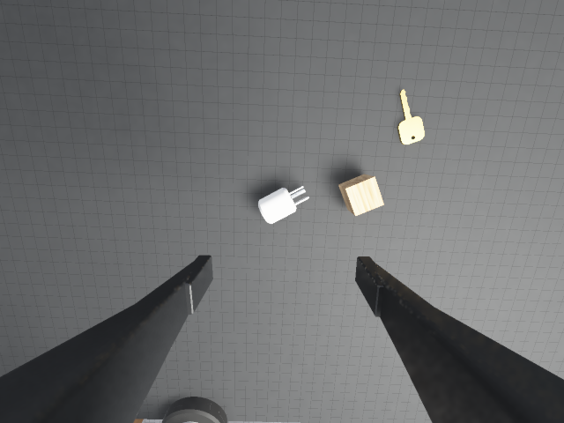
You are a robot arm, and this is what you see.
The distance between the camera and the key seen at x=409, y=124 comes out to 9.8 in.
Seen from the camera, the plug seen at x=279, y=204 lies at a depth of 9.5 in.
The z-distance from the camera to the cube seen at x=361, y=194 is 9.4 in.
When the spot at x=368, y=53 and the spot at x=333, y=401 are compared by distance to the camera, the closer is the spot at x=368, y=53.
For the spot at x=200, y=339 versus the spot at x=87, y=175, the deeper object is the spot at x=200, y=339.
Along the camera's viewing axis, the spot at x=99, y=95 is 9.6 in out.
